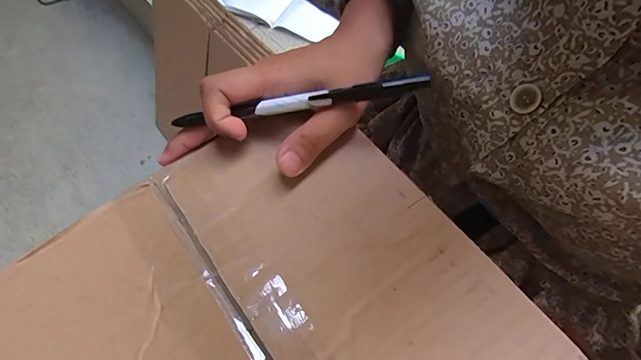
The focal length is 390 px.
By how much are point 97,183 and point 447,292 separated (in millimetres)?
955

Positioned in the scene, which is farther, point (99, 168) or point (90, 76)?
point (90, 76)

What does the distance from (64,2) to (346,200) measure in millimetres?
1508

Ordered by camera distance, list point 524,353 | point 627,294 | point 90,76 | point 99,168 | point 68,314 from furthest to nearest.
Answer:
point 90,76, point 99,168, point 627,294, point 68,314, point 524,353

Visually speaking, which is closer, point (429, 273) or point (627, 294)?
point (429, 273)

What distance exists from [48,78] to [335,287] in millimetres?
1230

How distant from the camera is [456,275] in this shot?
200mm

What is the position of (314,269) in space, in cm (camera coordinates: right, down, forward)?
(-0.3, 4.7, 20.5)

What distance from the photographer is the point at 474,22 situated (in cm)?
21.6

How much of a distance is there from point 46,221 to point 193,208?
33.94 inches

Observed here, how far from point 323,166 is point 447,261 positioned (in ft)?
0.284

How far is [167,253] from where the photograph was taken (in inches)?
8.48

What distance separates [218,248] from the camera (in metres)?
0.215

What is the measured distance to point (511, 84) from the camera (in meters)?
0.210

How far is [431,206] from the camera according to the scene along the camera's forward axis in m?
0.219

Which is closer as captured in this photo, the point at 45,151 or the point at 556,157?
the point at 556,157

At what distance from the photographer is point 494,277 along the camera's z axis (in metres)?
0.199

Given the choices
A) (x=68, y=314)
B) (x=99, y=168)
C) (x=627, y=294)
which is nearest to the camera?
(x=68, y=314)

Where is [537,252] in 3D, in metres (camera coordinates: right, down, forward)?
(0.150, 0.050, 0.272)

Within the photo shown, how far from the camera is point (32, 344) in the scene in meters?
0.203

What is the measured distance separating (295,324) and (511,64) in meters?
0.176

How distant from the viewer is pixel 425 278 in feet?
0.657

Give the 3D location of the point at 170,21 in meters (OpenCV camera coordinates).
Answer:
(-0.330, -0.349, 0.865)
